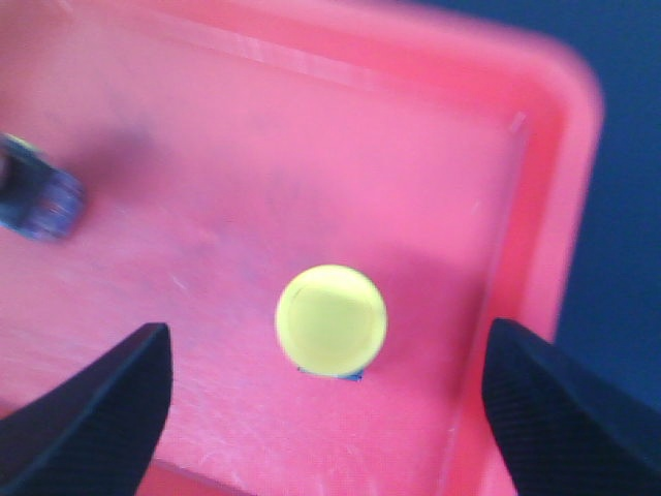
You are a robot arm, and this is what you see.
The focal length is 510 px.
[INFO] lateral move to align with the red-capped push-button switch at x=35, y=195: Left by 13.4cm.
[INFO] the red-capped push-button switch at x=35, y=195 distance along gripper axis: 12.6cm.
[INFO] the yellow-capped switch at x=331, y=319 forward separation from fingertips along the gripper's pointing direction: 6.3cm.
